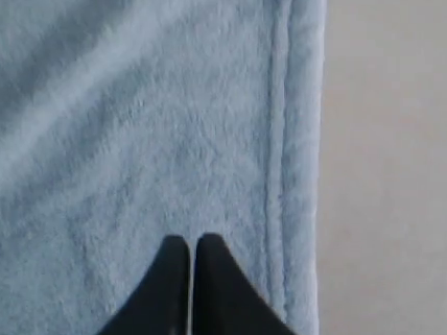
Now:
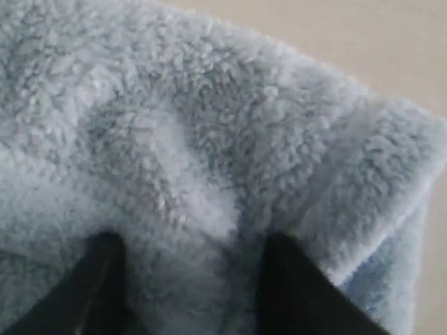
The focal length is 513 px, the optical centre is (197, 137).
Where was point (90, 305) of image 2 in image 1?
on the gripper
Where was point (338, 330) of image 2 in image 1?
on the gripper
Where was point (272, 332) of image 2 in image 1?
on the gripper
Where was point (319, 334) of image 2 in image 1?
on the gripper
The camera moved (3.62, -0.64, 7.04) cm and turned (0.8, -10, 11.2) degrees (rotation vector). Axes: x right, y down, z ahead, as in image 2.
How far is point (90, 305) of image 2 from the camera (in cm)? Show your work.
Match in image 1: it moves with the camera, so can't triangulate
Depth by eye ≈ 8.4 cm
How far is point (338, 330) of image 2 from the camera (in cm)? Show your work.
Match in image 1: it moves with the camera, so can't triangulate
Depth by eye ≈ 7.9 cm
